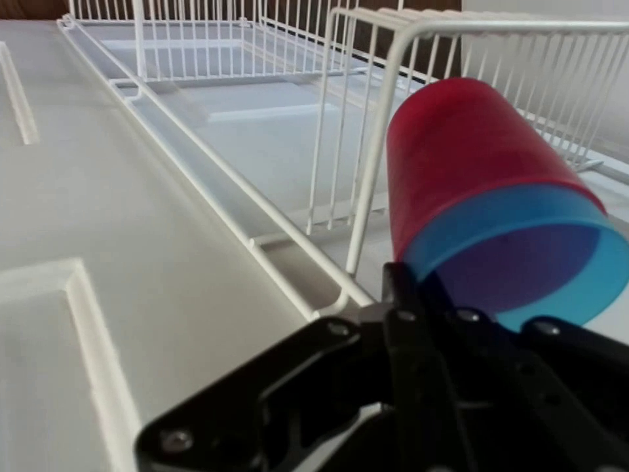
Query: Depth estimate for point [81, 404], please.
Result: 21.4 cm
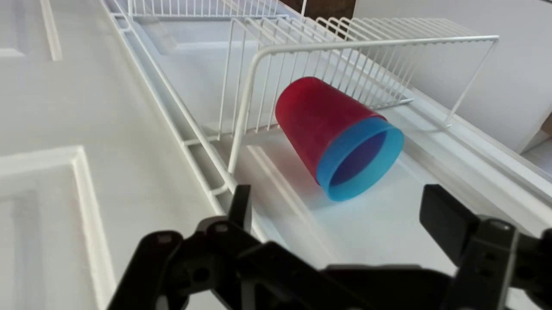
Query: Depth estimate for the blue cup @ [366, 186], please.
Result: 28.4 cm
